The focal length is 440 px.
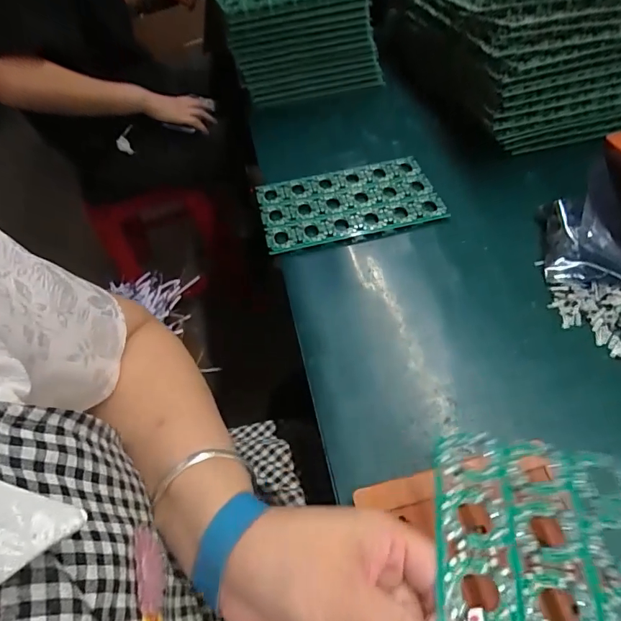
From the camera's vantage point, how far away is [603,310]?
39.3cm

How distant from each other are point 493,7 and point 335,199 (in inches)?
10.60

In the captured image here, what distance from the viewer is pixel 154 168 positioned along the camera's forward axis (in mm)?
966

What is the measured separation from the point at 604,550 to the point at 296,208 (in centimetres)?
41.2

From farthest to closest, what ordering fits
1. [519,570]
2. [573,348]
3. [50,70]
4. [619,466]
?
[50,70] > [573,348] > [619,466] > [519,570]

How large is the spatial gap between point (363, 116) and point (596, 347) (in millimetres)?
488

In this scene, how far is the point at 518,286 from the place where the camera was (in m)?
0.427

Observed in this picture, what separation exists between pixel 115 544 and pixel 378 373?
0.775ft

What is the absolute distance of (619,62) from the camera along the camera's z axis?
50.1cm

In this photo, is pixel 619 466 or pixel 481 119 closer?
pixel 619 466

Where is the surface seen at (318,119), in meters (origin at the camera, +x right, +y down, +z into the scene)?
(0.013, -0.310, 0.704)

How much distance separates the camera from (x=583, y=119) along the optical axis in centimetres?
53.7

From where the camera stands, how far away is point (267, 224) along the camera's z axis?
1.658ft

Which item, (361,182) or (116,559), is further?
(361,182)

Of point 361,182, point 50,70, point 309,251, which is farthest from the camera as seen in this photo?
point 50,70

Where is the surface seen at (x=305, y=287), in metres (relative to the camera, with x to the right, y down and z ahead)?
(-0.005, -0.024, 0.443)

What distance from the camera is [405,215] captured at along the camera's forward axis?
1.634 ft

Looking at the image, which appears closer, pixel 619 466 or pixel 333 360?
pixel 619 466

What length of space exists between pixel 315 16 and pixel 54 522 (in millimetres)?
707

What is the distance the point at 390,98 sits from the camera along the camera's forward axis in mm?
692

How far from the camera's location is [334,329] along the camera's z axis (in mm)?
414

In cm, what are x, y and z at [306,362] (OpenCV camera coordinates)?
(-0.3, 4.5, 39.3)

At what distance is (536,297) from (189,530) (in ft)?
1.151
